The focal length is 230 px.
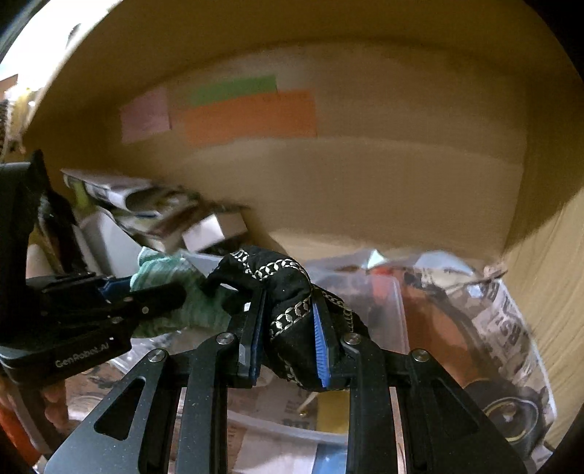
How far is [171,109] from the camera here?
28.4 centimetres

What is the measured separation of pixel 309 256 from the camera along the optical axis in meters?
0.355

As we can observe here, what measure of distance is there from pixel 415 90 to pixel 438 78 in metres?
0.039

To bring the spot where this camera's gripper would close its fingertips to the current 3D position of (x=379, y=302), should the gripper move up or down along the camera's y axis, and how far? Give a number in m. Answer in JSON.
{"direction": "down", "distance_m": 0.032}

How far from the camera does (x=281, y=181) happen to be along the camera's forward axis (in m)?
0.305

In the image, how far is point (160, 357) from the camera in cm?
6.6

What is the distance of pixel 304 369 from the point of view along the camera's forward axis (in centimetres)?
8.7

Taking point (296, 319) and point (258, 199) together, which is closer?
point (296, 319)

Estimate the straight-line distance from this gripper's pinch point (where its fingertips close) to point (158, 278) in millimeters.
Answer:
97

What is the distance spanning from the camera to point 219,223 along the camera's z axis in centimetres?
28.9

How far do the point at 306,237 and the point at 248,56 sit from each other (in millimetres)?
277

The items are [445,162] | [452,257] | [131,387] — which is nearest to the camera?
[131,387]

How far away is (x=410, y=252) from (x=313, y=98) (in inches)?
9.88

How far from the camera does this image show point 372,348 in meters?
0.072

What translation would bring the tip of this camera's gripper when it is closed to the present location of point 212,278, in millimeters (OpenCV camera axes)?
(-53, -11, 21)

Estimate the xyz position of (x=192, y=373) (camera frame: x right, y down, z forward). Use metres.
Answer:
(-0.030, 0.043, 0.059)

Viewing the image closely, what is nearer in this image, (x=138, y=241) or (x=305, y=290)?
(x=305, y=290)

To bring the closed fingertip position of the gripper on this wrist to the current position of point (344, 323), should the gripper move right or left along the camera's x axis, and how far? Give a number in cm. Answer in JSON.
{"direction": "right", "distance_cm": 2.6}

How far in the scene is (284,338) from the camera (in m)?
0.091

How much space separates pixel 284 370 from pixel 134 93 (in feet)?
1.548

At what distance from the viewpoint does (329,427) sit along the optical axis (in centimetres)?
14.5

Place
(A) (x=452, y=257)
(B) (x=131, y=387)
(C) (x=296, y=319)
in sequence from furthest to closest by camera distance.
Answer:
(A) (x=452, y=257) > (C) (x=296, y=319) > (B) (x=131, y=387)

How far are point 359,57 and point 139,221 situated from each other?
35.5cm

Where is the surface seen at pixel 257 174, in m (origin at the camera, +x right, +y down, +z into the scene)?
(-0.040, -0.096, 0.308)

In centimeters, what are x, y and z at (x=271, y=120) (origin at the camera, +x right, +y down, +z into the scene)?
(-1.9, -15.7, 26.3)

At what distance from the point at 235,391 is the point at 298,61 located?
1.227 feet
